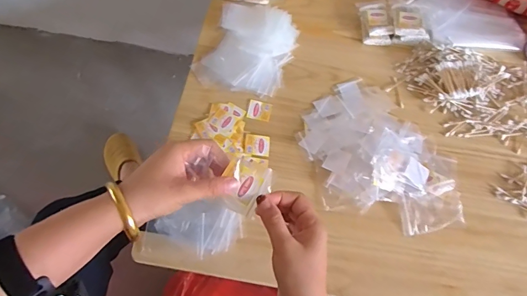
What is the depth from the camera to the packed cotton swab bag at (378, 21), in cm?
82.0
